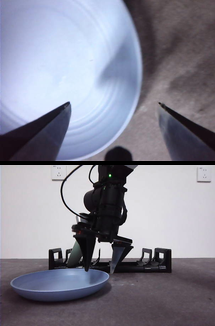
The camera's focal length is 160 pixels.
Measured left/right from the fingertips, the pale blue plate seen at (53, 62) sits 6.3 centimetres to the left.
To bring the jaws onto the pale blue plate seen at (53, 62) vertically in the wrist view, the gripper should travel 2.7 centimetres up.
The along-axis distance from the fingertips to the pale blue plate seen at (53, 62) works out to 4.8 centimetres.
